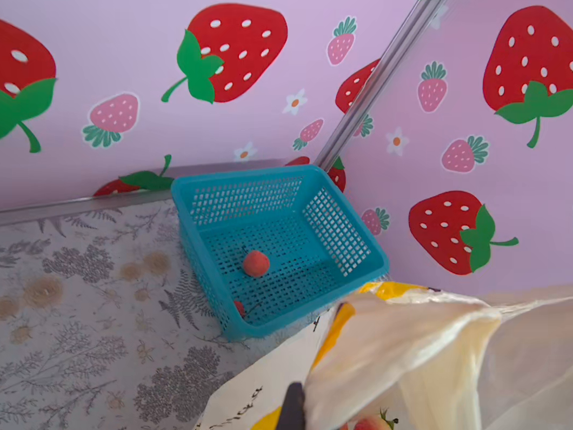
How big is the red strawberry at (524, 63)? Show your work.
Actual size ≈ 17.5 cm
Edges: (497, 38), (571, 107)
Size in pixels = √((571 - 497)² + (107 - 38)²) = 101 px
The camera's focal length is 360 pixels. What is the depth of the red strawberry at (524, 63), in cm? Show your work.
Distance from the camera = focal length × actual size / size in pixels = 360 × 17.5 / 101 = 62.4 cm
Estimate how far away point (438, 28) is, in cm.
75.8
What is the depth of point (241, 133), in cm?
73.0
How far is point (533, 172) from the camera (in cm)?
66.7
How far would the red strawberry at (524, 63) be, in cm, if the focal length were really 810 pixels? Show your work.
Distance from the camera = focal length × actual size / size in pixels = 810 × 17.5 / 101 = 140.3 cm
